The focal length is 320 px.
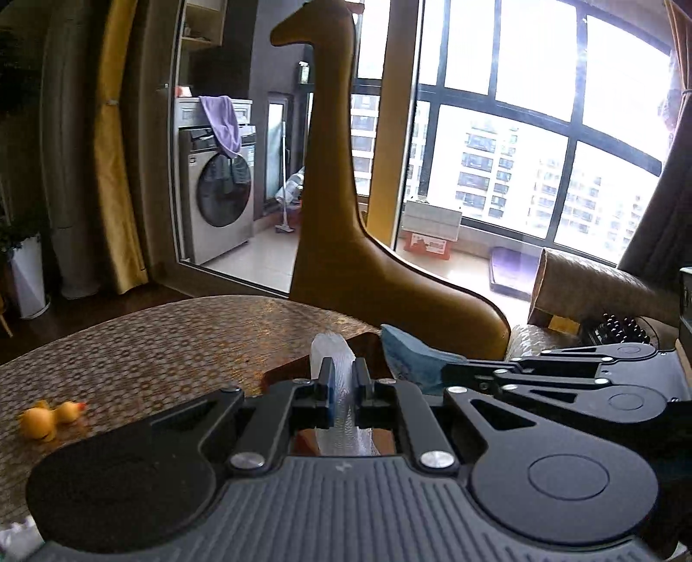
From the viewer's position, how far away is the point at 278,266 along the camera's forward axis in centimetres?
195.1

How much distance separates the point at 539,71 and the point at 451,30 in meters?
0.706

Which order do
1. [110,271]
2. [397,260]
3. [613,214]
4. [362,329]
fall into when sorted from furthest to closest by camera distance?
1. [613,214]
2. [110,271]
3. [397,260]
4. [362,329]

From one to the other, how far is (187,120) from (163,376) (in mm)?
1507

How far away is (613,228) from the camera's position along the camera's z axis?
73.19 inches

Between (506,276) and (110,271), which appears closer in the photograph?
(110,271)

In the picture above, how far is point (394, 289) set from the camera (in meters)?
0.788

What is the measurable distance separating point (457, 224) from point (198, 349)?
2.015 metres

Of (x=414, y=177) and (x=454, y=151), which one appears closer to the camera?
(x=454, y=151)

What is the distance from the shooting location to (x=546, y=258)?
2.181ft

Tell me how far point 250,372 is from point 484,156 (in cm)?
230.2

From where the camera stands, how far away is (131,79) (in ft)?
3.279

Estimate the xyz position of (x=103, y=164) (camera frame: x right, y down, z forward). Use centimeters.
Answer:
(-106.5, -54.5, 106.3)

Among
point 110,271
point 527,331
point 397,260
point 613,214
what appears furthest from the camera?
point 613,214

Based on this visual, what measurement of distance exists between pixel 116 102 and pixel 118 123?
0.352 ft

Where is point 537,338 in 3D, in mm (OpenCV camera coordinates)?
(449, 120, 642)

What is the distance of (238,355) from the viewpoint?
463mm

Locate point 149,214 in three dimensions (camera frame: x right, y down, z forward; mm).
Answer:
(-950, -356, 1353)

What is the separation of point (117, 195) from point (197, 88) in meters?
1.198

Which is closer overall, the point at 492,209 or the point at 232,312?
the point at 232,312

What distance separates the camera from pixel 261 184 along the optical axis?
7.345 ft

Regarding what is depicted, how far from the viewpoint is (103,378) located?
369 millimetres

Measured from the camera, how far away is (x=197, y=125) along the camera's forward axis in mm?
1449
